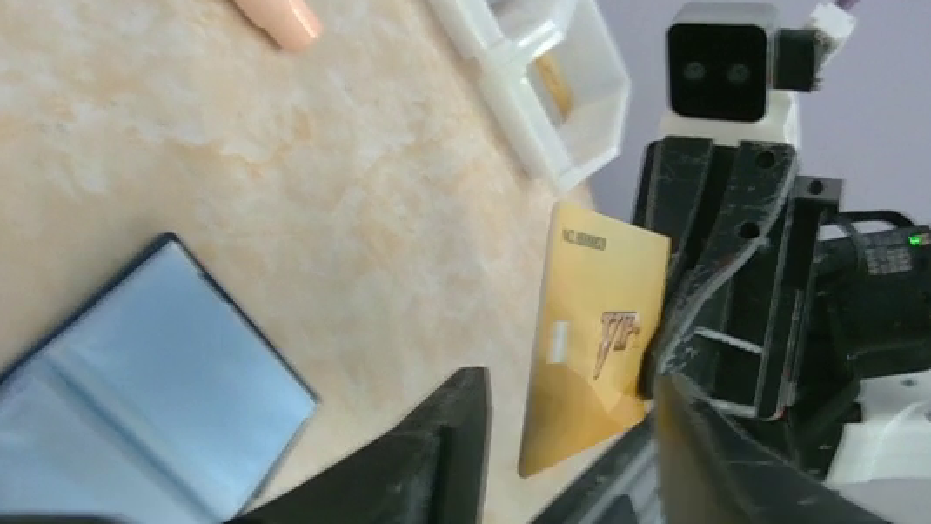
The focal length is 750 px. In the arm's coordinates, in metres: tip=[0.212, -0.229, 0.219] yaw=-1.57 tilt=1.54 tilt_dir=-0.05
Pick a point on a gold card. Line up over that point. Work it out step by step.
Gold card: pixel (606, 256)
Going straight down, the gripper lands at: (536, 398)
Offset right in the picture ≈ 0.006 m
Offset up in the picture ≈ 0.036 m
Picture right, in the arm's axes = (cos(yaw), sin(yaw)) = (cos(-1.57), sin(-1.57)) = (0.001, -1.000)
Picture up, in the arm's axes = (-sin(yaw), cos(yaw)) = (1.000, 0.001)
Move = offset right × picture right + offset up × picture up = 0.006 × (0.001, -1.000) + 0.036 × (1.000, 0.001) = (0.036, -0.006) m
New position = tip + move = (0.212, -0.229) + (0.036, -0.006) = (0.248, -0.235) m
Length of the move = √(0.036² + (-0.006)²) = 0.036 m
Already lined up (within 0.02 m)? 0.036 ≥ 0.02, so no
